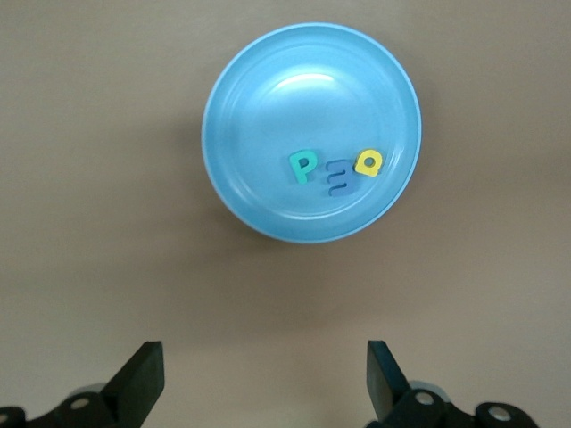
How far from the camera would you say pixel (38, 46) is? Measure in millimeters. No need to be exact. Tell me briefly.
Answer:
The camera is 286 mm from pixel (38, 46).
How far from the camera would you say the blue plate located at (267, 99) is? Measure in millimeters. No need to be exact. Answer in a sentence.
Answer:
The camera is 312 mm from the blue plate located at (267, 99).
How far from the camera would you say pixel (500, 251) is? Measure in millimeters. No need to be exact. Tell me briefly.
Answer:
The camera is 394 mm from pixel (500, 251).
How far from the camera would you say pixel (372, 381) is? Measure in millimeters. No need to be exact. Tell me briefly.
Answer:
The camera is 141 mm from pixel (372, 381).
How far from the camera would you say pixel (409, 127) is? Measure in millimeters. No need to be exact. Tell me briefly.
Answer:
The camera is 316 mm from pixel (409, 127).
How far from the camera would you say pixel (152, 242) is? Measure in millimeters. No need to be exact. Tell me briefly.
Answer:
The camera is 363 mm from pixel (152, 242).
